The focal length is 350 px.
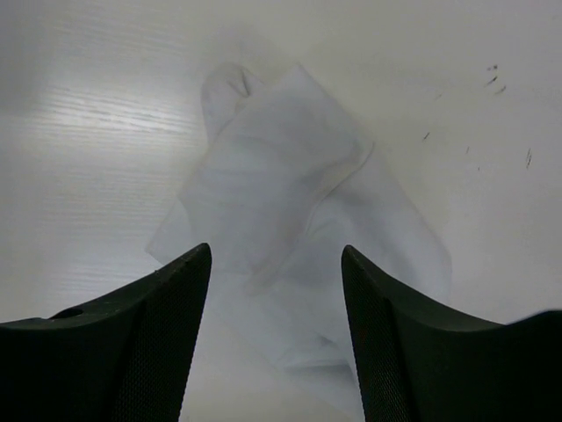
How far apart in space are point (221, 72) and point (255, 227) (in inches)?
4.98

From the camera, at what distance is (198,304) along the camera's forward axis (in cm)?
13.1

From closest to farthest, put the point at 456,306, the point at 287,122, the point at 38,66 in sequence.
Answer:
the point at 287,122 < the point at 38,66 < the point at 456,306

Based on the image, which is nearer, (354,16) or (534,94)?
(354,16)

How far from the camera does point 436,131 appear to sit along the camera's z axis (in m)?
0.316

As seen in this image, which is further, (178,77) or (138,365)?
(178,77)

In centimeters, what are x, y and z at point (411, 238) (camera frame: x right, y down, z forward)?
(8.8, 2.2, 24.8)

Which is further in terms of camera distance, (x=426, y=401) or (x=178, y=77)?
(x=178, y=77)

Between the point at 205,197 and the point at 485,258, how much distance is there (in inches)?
11.46

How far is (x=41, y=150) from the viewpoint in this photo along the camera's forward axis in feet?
0.835

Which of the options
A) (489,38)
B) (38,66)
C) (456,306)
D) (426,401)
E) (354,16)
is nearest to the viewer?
(426,401)

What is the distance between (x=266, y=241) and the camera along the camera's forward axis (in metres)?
0.299

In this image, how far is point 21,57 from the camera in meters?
0.240

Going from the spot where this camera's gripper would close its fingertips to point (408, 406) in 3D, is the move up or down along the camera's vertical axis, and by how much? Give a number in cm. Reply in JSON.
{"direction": "down", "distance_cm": 2.2}

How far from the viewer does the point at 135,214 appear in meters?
0.276

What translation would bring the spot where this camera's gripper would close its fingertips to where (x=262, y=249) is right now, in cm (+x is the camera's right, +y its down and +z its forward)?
(-1.7, 1.7, 15.4)

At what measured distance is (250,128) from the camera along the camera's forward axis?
0.226 m

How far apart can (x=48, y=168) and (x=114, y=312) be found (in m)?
0.236

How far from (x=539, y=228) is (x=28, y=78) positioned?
48.3cm

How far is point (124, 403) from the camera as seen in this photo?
0.075 m

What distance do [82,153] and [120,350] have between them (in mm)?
236

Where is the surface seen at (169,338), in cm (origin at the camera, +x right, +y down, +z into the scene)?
(-3.5, 3.8, 10.0)

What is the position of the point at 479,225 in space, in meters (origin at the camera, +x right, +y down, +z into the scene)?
(0.194, 0.017, 0.348)

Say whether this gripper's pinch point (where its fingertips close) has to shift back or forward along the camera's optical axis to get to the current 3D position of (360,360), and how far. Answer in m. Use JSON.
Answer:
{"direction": "back", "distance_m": 0.041}

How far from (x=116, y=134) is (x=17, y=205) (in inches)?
3.62

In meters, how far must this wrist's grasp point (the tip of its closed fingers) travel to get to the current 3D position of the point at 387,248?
0.129

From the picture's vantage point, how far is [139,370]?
0.261 ft
